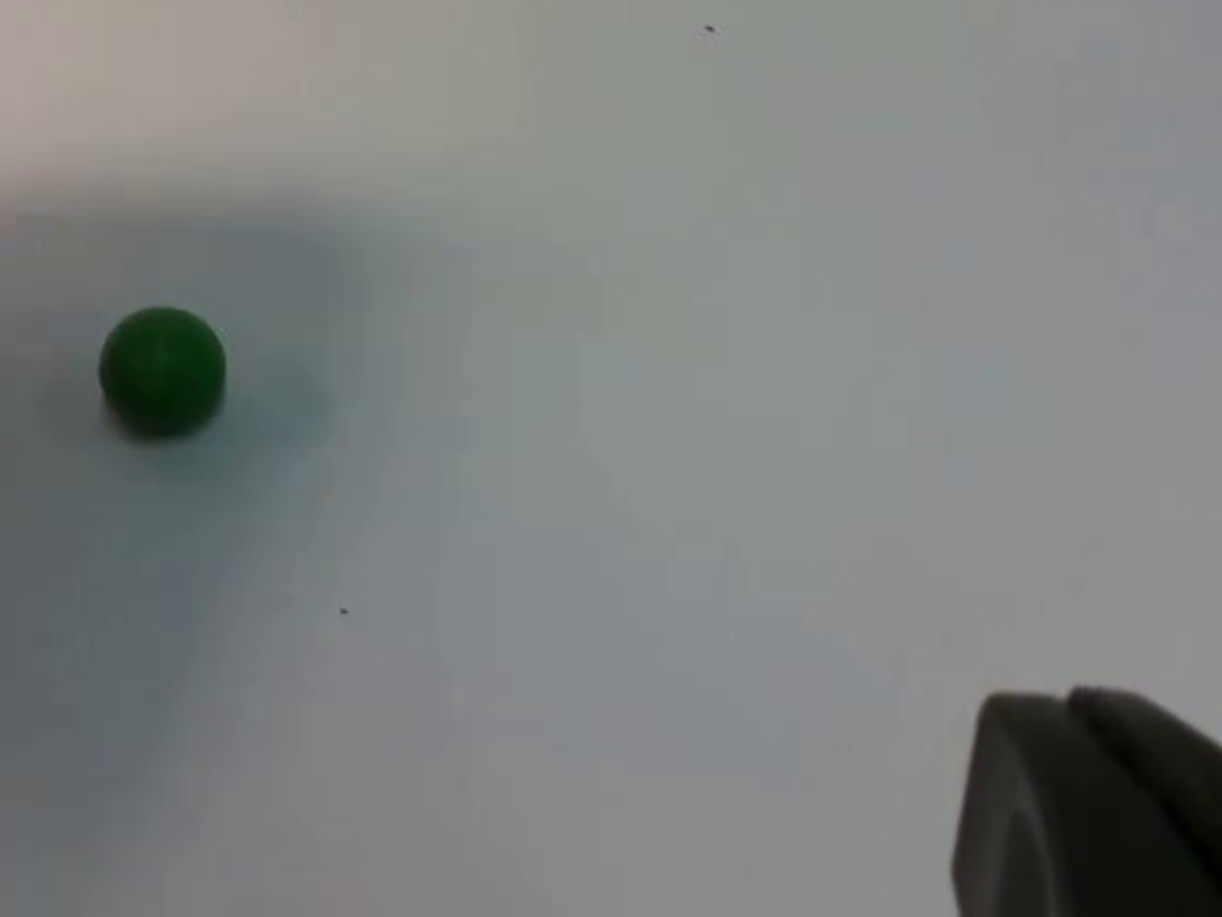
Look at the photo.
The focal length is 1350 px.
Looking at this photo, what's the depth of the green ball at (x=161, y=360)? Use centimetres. 46.1 cm.
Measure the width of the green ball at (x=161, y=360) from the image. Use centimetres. 4.1 cm.
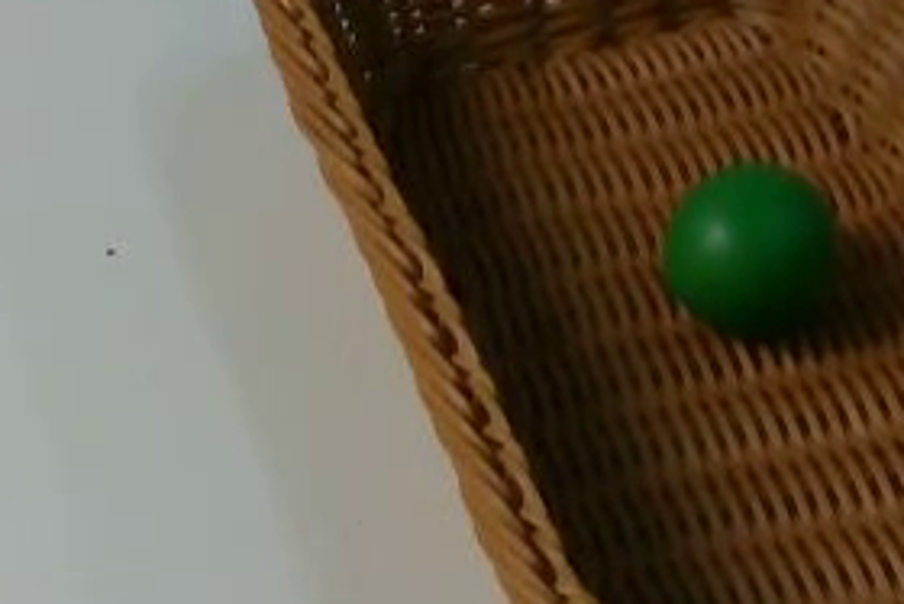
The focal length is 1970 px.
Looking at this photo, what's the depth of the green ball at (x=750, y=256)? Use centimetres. 50.2 cm.
